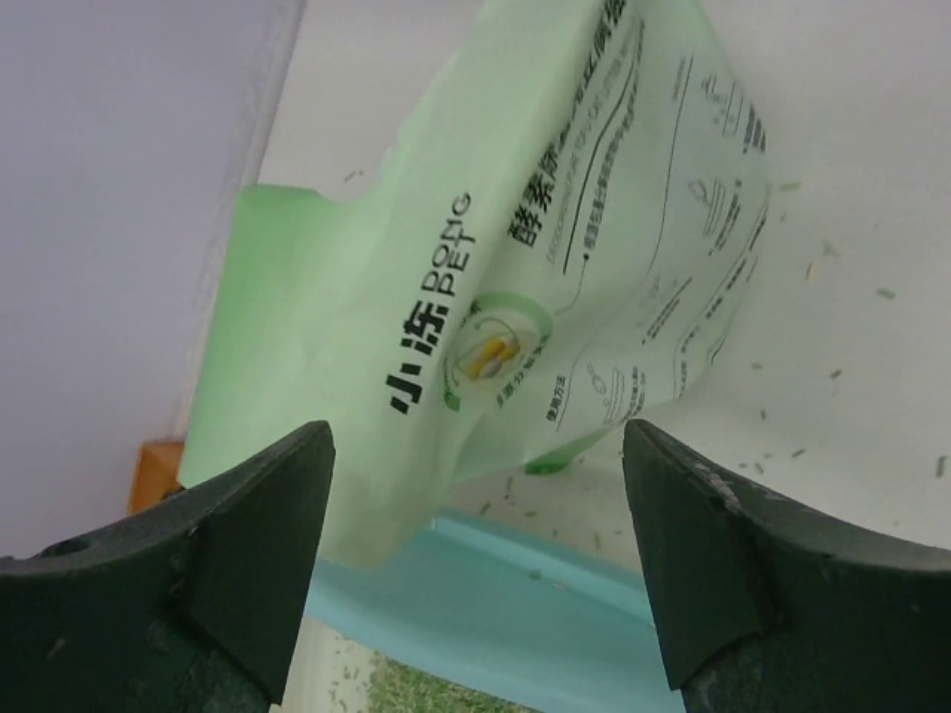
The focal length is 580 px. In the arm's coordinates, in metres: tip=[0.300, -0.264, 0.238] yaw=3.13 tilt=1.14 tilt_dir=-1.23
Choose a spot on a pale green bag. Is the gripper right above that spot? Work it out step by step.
Pale green bag: pixel (537, 275)
Spot straight below the gripper: (712, 433)
Gap right in the image ≈ -0.007 m
Gap up in the image ≈ 0.052 m
Image right, in the arm's axes = (cos(yaw), sin(yaw)) = (cos(3.13), sin(3.13)) = (-1.000, 0.012)
Image up, in the arm's axes = (-sin(yaw), cos(yaw)) = (-0.012, -1.000)
Move = gap right · image right + gap up · image up = -0.007 · (-1.000, 0.012) + 0.052 · (-0.012, -1.000) = (0.006, -0.052) m
Target = tip + move = (0.300, -0.264) + (0.006, -0.052) = (0.306, -0.316) m
Distance to move = √(0.006² + (-0.052)²) = 0.052 m
Lined up (within 0.02 m)? 0.052 ≥ 0.02, so no
